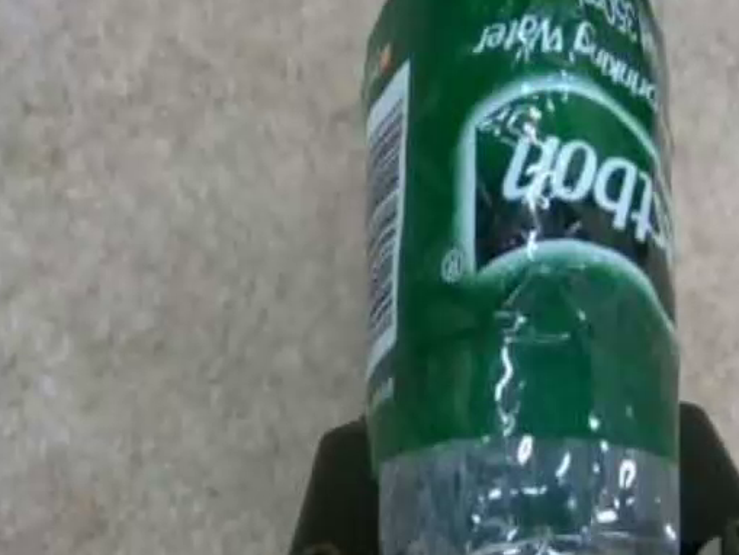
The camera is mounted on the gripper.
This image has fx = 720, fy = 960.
Q: Now determine: point (307, 414) or point (535, 218), which is farther from the camera?
A: point (307, 414)
Q: I wonder if point (516, 218) is further away from the camera than point (301, 147). Return a boolean.
A: false
Q: How big is the depth gap between point (336, 179) and point (651, 483)?
A: 2.6 in
Q: Taking depth into account, what's the distance between point (301, 147) and point (44, 474)?
A: 2.7 in
Q: How far is point (44, 474) from where the picture was taken?
A: 5.0 in
Q: Between point (651, 483) and point (516, 218), how far is it?
A: 1.2 in
